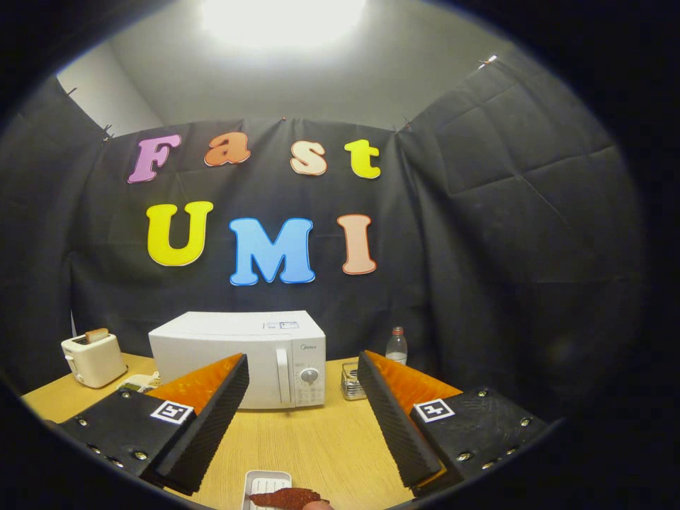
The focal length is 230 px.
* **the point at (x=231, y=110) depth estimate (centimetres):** 137
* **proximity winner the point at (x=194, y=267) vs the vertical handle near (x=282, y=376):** vertical handle near (x=282, y=376)
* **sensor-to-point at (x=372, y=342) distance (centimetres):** 93
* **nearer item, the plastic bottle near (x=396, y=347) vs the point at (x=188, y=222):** plastic bottle near (x=396, y=347)
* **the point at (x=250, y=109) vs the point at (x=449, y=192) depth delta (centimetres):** 60
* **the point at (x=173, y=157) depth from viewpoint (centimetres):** 84
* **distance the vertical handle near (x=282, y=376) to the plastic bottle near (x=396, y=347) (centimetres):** 30
